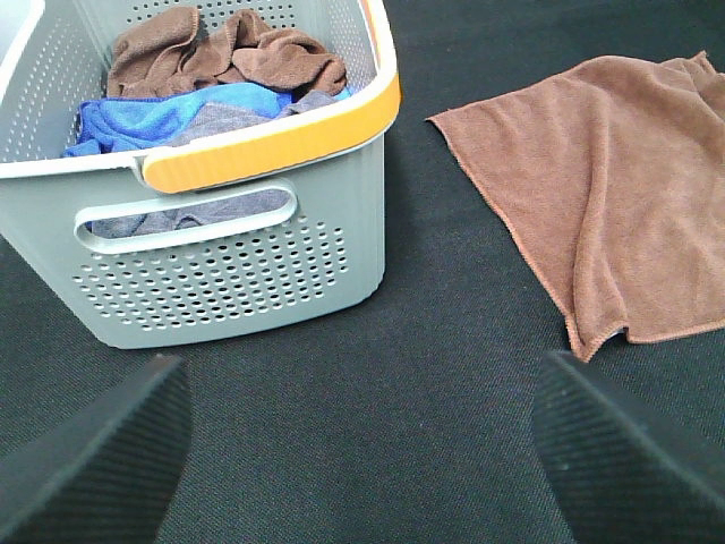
**Question:** does the tool need to go right to center on the grey basket @ (227, 261)
**Answer:** no

**Question:** The grey basket @ (227, 261) — how far ahead of the fingertips along the approach axis?
**Answer:** about 9.0 inches

